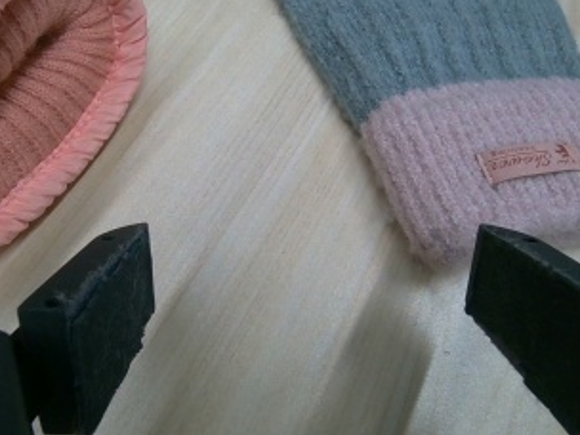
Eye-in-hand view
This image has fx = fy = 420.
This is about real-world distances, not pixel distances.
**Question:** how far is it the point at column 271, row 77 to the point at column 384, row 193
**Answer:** 0.058 metres.

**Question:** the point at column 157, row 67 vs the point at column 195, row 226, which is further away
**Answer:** The point at column 157, row 67.

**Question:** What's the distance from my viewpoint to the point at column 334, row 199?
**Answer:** 0.131 metres.

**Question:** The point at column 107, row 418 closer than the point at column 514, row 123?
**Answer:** Yes.

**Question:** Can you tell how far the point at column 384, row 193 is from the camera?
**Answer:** 0.133 metres.

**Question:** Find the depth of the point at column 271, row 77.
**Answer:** 0.148 metres.

